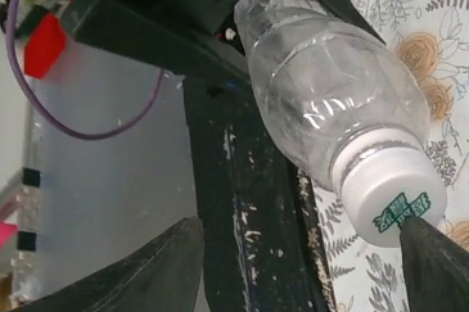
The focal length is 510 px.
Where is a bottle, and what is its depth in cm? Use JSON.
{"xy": [342, 108], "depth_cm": 17.1}
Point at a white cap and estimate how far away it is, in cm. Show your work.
Pixel: (391, 185)
Edges: (349, 215), (434, 168)
Size in pixels = √((434 - 349)² + (215 - 168)²) = 97 px
Physical size ≈ 2.8 cm
Depth = focal length · physical size / size in pixels = 510 · 2.8 / 97 = 14.7 cm
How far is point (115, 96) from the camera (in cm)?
68.7
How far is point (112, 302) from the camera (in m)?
0.084
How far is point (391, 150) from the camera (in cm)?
14.8
